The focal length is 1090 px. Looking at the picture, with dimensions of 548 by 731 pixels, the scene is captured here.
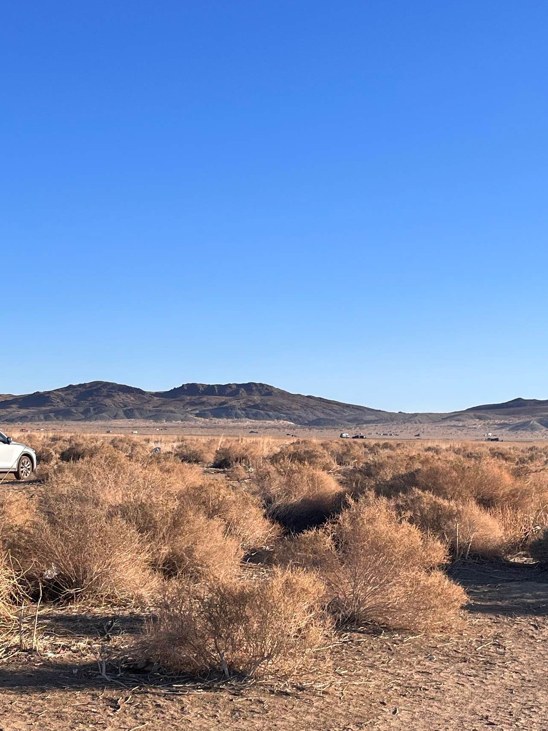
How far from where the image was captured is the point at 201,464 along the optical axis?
121 feet

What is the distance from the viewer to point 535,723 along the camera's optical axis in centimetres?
686

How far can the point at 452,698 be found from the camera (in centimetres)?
744

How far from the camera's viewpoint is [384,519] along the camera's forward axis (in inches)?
460

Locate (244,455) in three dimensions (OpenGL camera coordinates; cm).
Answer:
(-106, -329, -3839)

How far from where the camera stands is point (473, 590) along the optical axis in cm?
1230

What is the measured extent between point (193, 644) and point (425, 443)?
70746 millimetres

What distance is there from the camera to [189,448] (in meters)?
44.0

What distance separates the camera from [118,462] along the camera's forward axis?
952 inches

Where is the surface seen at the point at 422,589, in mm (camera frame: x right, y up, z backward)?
(1349, -2051, -9730)

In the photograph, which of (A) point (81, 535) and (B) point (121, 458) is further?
(B) point (121, 458)

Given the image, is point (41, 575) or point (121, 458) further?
point (121, 458)

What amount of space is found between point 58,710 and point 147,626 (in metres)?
1.40

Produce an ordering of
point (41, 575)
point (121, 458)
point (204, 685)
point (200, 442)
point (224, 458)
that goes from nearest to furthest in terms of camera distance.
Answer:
1. point (204, 685)
2. point (41, 575)
3. point (121, 458)
4. point (224, 458)
5. point (200, 442)

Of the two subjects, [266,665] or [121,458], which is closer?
[266,665]

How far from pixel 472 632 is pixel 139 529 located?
13.6ft

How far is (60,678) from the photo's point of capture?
754cm

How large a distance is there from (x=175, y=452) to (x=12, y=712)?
34.9 meters

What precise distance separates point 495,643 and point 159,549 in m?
3.88

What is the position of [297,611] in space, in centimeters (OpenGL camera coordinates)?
(17, -183, -790)

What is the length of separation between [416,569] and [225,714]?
12.2ft

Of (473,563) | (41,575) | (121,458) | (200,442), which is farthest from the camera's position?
(200,442)

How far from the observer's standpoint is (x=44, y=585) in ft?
33.9
